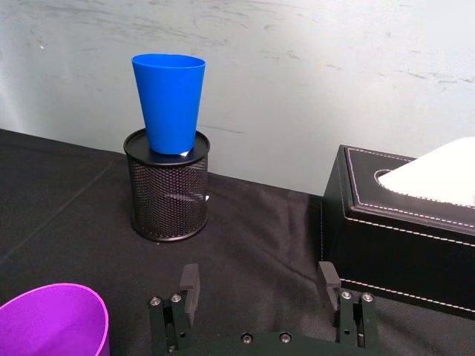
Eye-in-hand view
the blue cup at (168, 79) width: 4.9cm
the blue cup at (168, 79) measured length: 9.5cm
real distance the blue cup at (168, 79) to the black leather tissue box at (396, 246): 23.0cm
